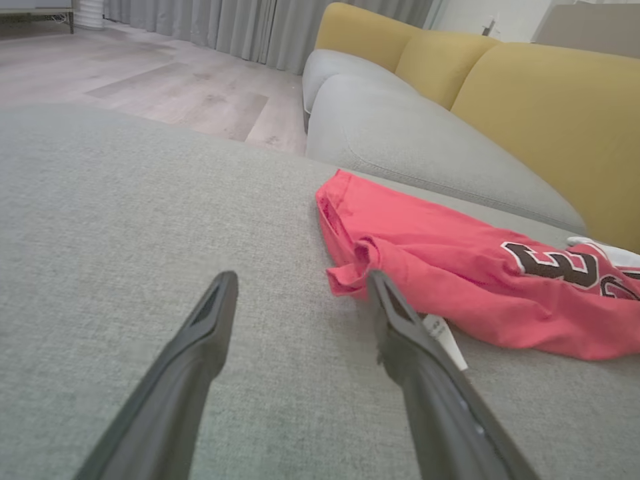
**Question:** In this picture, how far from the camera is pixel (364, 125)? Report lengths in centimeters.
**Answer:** about 72.4 centimeters

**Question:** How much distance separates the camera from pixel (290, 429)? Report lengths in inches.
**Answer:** about 5.0 inches

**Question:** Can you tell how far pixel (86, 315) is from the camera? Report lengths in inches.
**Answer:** about 5.5 inches

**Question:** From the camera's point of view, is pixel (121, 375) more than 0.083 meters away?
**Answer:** yes

